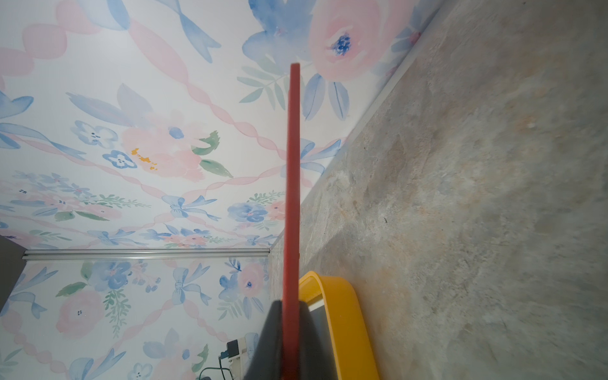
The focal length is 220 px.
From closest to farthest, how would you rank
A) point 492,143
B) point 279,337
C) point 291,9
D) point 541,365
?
point 279,337
point 541,365
point 492,143
point 291,9

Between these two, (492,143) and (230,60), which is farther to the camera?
(230,60)

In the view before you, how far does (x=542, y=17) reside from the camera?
169 mm

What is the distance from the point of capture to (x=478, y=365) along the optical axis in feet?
0.638

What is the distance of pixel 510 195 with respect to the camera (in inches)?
7.10

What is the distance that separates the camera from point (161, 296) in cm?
94.3

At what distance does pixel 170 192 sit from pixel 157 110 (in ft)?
0.959

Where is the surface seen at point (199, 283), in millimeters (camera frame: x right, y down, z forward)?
(-504, 418, 1014)

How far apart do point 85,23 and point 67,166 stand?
373 mm

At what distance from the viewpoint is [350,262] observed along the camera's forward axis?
393 mm

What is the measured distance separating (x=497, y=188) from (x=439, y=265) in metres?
0.089

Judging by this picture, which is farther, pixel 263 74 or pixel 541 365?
pixel 263 74

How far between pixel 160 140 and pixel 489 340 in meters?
0.571

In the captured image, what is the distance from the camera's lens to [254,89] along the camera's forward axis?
375 mm

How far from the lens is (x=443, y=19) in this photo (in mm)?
246

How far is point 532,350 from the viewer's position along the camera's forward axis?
16.3 centimetres

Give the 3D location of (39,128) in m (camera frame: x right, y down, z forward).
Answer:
(-0.505, -0.110, 0.386)

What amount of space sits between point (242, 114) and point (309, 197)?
283 mm

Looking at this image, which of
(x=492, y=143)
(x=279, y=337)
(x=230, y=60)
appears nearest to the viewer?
(x=279, y=337)

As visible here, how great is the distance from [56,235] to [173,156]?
2.271ft

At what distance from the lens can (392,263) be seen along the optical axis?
0.295 metres

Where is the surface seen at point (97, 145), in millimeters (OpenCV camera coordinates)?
(-442, -89, 439)

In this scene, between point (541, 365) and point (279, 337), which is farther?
point (541, 365)
